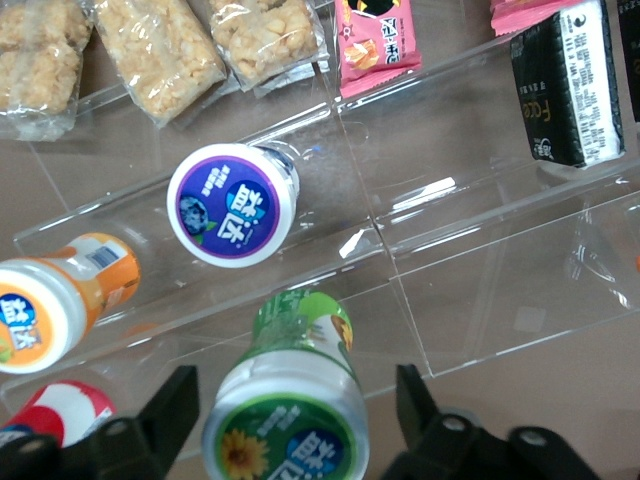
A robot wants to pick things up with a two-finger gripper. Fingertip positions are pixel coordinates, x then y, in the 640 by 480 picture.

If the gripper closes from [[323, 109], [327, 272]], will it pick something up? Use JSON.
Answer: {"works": false, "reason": "slips"}

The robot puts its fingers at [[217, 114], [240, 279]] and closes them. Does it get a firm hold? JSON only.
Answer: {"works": true}

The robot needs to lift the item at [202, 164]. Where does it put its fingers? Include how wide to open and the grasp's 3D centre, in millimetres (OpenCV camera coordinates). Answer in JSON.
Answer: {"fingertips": [[199, 132], [285, 260]], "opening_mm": 77, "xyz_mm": [-41, -21, 195]}

